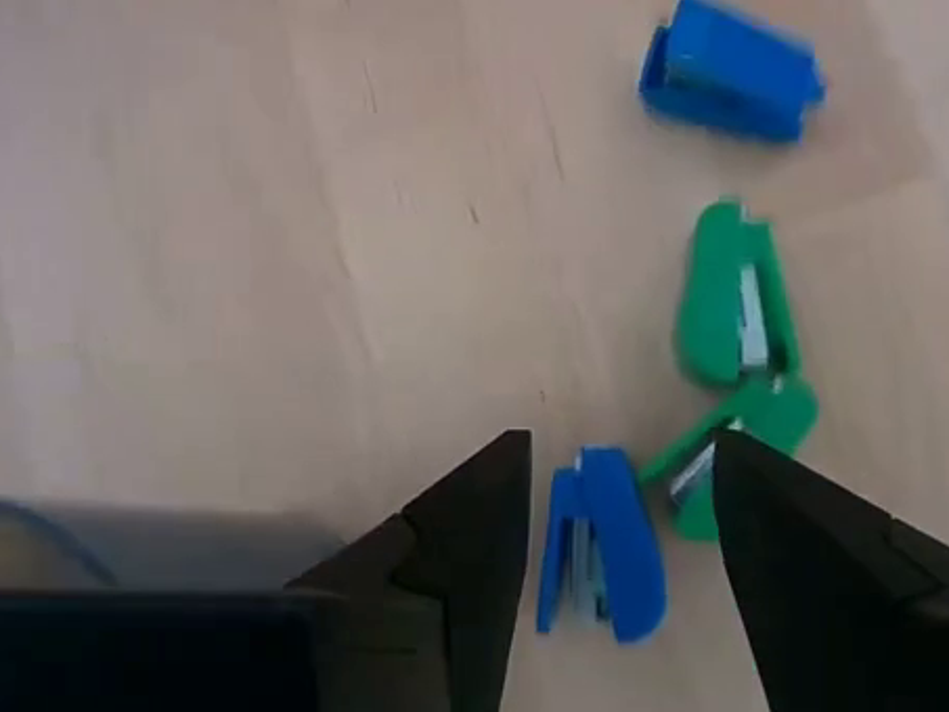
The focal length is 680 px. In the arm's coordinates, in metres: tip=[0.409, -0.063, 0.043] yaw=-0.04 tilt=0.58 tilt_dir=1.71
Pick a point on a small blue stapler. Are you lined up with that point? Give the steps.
Small blue stapler: at (602, 545)
Spot straight below the gripper: (624, 467)
Offset right in the picture: about -0.004 m
Offset up in the picture: about -0.015 m
Picture right, in the arm's axes = (cos(yaw), sin(yaw)) = (cos(-0.04), sin(-0.04)) = (0.999, -0.040)
Picture up, in the arm's axes = (-sin(yaw), cos(yaw)) = (0.040, 0.999)
Move = offset right * picture right + offset up * picture up = -0.004 * (0.999, -0.040) + (-0.015) * (0.040, 0.999) = (-0.005, -0.015) m
New position = tip + move = (0.409, -0.063) + (-0.005, -0.015) = (0.404, -0.078) m
Distance to move = sqrt((-0.005)^2 + (-0.015)^2) = 0.016 m
Lined up (within 0.02 m)? 0.016 < 0.02, so yes
